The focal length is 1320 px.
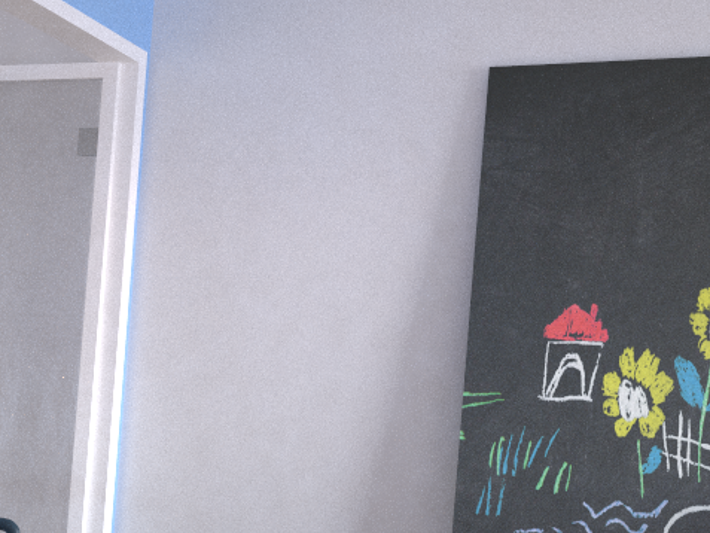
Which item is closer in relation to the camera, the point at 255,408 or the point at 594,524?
the point at 594,524

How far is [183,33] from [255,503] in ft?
5.65

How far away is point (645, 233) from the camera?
4077mm

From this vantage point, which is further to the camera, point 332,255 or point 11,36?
point 11,36

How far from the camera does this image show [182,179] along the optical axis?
4.74 m

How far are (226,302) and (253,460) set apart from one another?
562 mm

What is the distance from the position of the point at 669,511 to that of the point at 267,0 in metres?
2.24

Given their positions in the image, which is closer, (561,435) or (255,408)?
(561,435)

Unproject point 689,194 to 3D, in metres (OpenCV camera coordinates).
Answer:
(1.01, -0.22, 4.06)

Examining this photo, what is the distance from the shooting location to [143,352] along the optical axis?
15.4 ft

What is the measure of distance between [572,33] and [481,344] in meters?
1.06

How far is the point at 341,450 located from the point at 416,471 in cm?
27

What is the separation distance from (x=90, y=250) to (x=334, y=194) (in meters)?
0.91

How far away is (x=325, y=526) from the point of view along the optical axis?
437 centimetres

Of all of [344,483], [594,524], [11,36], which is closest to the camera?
[594,524]

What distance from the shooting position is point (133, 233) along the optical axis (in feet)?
15.5

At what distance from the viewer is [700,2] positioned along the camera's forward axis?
4.21m

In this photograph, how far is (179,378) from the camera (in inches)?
182

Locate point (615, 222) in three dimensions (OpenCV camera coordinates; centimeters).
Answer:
(80, -13, 411)

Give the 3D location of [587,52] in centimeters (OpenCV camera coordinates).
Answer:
(74, -68, 431)

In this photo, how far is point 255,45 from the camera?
472cm

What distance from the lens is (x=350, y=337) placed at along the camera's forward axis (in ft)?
14.6

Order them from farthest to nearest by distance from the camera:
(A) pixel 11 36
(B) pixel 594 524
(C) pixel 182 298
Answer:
(A) pixel 11 36 → (C) pixel 182 298 → (B) pixel 594 524
